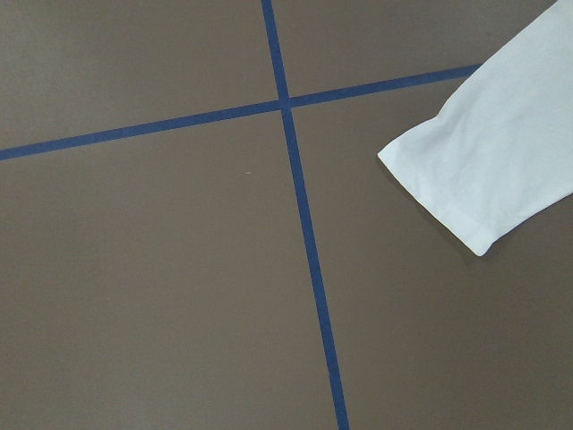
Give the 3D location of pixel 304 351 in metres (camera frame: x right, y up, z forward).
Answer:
(0.016, -0.122, 0.378)

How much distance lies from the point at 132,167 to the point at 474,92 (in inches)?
12.98

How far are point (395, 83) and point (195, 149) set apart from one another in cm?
19.9

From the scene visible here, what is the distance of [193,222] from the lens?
389 millimetres

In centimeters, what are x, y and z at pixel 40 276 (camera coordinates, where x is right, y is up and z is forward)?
(-23.0, -5.5, 38.8)

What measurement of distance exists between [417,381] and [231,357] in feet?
0.555

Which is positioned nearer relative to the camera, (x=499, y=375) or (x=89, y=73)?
(x=499, y=375)

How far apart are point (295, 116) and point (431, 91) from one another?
0.430 feet

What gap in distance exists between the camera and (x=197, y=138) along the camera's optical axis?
394 millimetres

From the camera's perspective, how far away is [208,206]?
0.389 m

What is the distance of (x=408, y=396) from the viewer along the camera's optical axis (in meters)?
0.373

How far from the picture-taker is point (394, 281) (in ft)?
1.250

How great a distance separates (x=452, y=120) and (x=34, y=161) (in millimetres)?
398

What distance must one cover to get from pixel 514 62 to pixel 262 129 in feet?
0.812

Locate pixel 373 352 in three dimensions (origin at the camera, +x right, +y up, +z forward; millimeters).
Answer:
(78, -122, 377)

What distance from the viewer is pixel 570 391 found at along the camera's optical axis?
371 mm

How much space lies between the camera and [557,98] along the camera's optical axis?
1.283 feet

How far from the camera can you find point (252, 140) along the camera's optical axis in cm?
39.3

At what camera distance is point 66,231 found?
0.390 m
